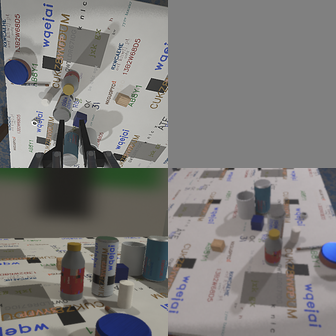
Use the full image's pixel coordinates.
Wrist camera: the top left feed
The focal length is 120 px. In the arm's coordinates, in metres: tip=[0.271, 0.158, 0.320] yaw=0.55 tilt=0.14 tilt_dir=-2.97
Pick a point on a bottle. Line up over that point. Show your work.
Bottle: at (70, 82)
Spot straight below the gripper: (80, 69)
Error right in the picture: about -0.022 m
Error up in the picture: about -0.015 m
Picture right, in the arm's axes = (cos(yaw), sin(yaw)) = (cos(0.55), sin(0.55)) = (0.853, 0.523)
Picture up, in the arm's axes = (-sin(yaw), cos(yaw)) = (-0.523, 0.853)
Move = error right * picture right + error up * picture up = -0.022 * (0.853, 0.523) + (-0.015) * (-0.523, 0.853) = (-0.011, -0.024) m
Target = tip + move = (0.271, 0.158) + (-0.011, -0.024) = (0.260, 0.134) m
Distance to move = sqrt((-0.011)^2 + (-0.024)^2) = 0.026 m
Lined up to begin with (within 0.02 m)? 0.026 >= 0.02, so no
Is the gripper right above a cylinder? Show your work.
Cylinder: at (46, 99)
Spot straight below the gripper: (80, 69)
Error right in the picture: about -0.108 m
Error up in the picture: about -0.097 m
Picture right, in the arm's axes = (cos(yaw), sin(yaw)) = (cos(0.55), sin(0.55)) = (0.853, 0.523)
Picture up, in the arm's axes = (-sin(yaw), cos(yaw)) = (-0.523, 0.853)
Move = error right * picture right + error up * picture up = -0.108 * (0.853, 0.523) + (-0.097) * (-0.523, 0.853) = (-0.041, -0.139) m
Target = tip + move = (0.271, 0.158) + (-0.041, -0.139) = (0.230, 0.019) m
Distance to move = sqrt((-0.041)^2 + (-0.139)^2) = 0.145 m
Lined up (within 0.02 m)? 0.145 >= 0.02, so no
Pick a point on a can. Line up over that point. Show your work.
Can: at (63, 107)
Spot straight below the gripper: (80, 69)
Error right in the picture: about -0.037 m
Error up in the picture: about -0.079 m
Picture right, in the arm's axes = (cos(yaw), sin(yaw)) = (cos(0.55), sin(0.55)) = (0.853, 0.523)
Picture up, in the arm's axes = (-sin(yaw), cos(yaw)) = (-0.523, 0.853)
Move = error right * picture right + error up * picture up = -0.037 * (0.853, 0.523) + (-0.079) * (-0.523, 0.853) = (0.010, -0.087) m
Target = tip + move = (0.271, 0.158) + (0.010, -0.087) = (0.281, 0.071) m
Distance to move = sqrt(0.010^2 + (-0.087)^2) = 0.088 m
Lined up to begin with (within 0.02 m)? 0.088 >= 0.02, so no
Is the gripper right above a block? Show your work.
Block: at (79, 116)
Spot straight below the gripper: (80, 69)
Error right in the picture: about 0.006 m
Error up in the picture: about -0.172 m
Picture right, in the arm's axes = (cos(yaw), sin(yaw)) = (cos(0.55), sin(0.55)) = (0.853, 0.523)
Picture up, in the arm's axes = (-sin(yaw), cos(yaw)) = (-0.523, 0.853)
Move = error right * picture right + error up * picture up = 0.006 * (0.853, 0.523) + (-0.172) * (-0.523, 0.853) = (0.095, -0.144) m
Target = tip + move = (0.271, 0.158) + (0.095, -0.144) = (0.366, 0.014) m
Distance to move = sqrt(0.095^2 + (-0.144)^2) = 0.173 m
Lined up (within 0.02 m)? 0.173 >= 0.02, so no
